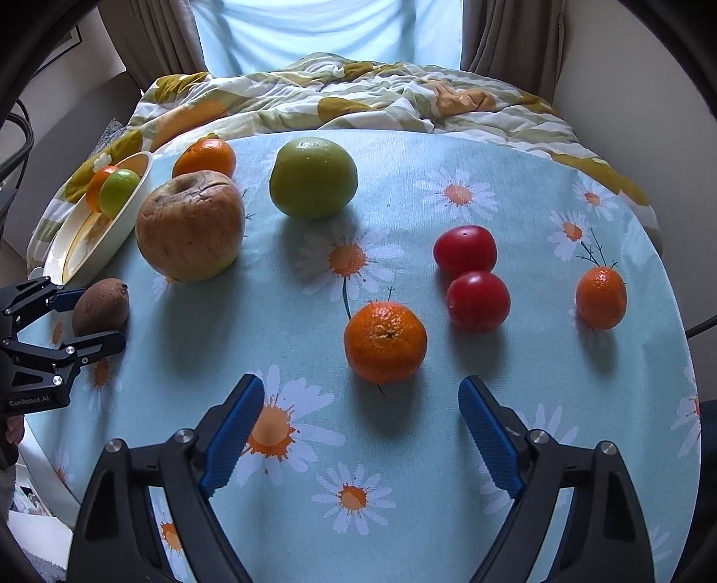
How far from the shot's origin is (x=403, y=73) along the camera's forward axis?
2.248 ft

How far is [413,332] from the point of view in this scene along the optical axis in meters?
0.109

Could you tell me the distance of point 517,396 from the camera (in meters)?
0.118

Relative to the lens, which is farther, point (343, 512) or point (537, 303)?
point (537, 303)

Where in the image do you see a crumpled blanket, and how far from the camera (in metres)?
(350, 94), 0.664 metres

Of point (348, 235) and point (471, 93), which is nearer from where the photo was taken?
point (348, 235)

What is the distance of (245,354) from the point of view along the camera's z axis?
0.453 ft

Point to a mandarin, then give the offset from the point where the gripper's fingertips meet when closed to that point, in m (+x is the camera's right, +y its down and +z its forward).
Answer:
(386,343), offset (0.009, -0.022, -0.024)

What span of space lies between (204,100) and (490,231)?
0.890 meters

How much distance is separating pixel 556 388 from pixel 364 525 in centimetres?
12.0

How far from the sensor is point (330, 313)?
0.145m

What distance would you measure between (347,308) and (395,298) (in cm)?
2.6

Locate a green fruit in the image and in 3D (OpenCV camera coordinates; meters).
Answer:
(314,177), at (-0.025, -0.071, 0.140)

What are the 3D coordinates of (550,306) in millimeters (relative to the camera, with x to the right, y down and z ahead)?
(116, 0, 137)

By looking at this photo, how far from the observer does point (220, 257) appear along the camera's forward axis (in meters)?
0.137

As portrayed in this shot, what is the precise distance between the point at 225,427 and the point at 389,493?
0.079 m

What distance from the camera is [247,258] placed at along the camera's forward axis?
16.6cm

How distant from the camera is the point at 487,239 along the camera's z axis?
0.132 meters

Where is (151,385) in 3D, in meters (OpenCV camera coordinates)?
(-0.131, 0.050, 0.131)

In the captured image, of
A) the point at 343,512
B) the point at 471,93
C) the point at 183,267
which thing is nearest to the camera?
the point at 343,512
